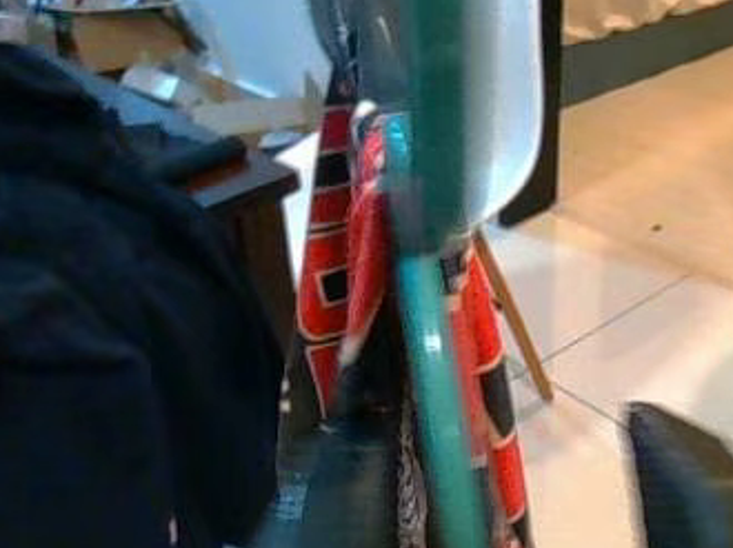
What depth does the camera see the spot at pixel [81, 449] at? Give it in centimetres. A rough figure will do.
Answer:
56
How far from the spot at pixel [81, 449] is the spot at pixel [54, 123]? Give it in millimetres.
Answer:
220
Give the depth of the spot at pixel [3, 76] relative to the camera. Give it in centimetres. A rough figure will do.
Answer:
60
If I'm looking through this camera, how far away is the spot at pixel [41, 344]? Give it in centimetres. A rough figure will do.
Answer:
53
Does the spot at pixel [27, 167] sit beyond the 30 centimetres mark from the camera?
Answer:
yes
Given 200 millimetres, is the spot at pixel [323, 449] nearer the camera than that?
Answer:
yes
